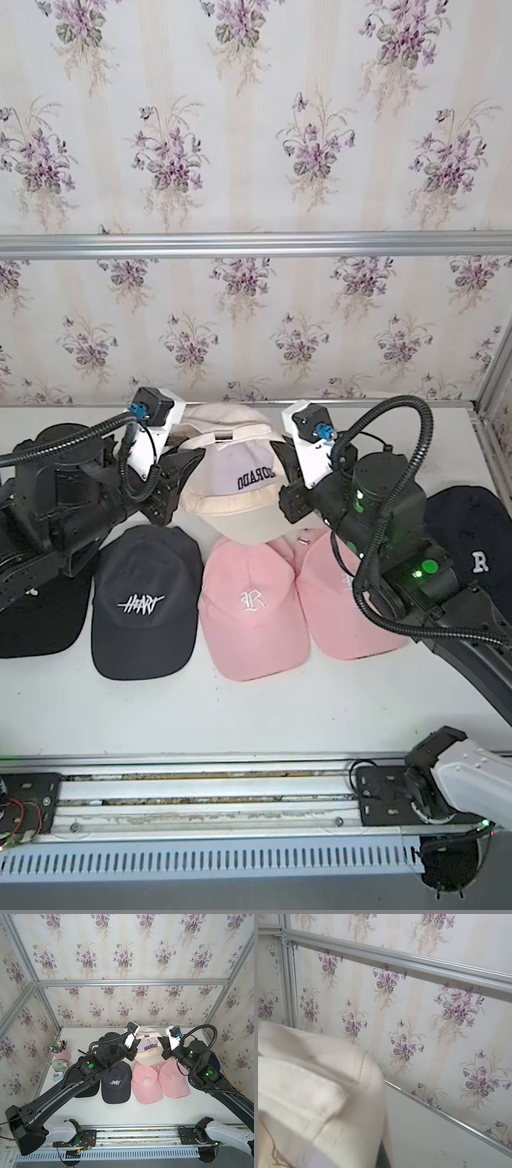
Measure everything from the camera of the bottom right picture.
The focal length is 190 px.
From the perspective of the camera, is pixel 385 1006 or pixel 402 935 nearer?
pixel 402 935

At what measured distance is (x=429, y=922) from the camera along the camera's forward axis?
48.7 cm

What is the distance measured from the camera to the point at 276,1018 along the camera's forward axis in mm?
804

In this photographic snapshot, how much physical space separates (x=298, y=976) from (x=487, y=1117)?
808 mm

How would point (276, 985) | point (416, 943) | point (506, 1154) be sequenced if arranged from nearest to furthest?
point (416, 943) → point (506, 1154) → point (276, 985)

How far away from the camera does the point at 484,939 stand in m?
0.450

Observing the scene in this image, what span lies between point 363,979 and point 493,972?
36.3 centimetres

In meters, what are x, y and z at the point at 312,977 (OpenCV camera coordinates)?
(-0.287, -0.234, 0.734)

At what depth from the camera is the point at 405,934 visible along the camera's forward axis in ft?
1.712

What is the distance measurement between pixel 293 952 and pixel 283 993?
167mm

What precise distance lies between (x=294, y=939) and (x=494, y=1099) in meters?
0.803

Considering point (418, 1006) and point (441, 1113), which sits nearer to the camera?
point (418, 1006)

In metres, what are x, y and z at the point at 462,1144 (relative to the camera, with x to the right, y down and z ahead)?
(0.201, 0.254, 0.543)

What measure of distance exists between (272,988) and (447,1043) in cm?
68.6

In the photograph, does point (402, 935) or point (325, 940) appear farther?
point (325, 940)

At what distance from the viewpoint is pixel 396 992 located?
1.960 ft

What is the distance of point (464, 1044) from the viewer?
0.556 metres

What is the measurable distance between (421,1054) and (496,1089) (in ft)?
0.694

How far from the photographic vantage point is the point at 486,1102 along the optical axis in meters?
0.580

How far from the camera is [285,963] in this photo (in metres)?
0.732

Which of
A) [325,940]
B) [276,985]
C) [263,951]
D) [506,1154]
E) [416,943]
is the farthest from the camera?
[276,985]

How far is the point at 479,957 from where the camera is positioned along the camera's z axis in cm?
46.5

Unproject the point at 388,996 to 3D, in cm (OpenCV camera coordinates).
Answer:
(0.8, -13.3, 61.3)
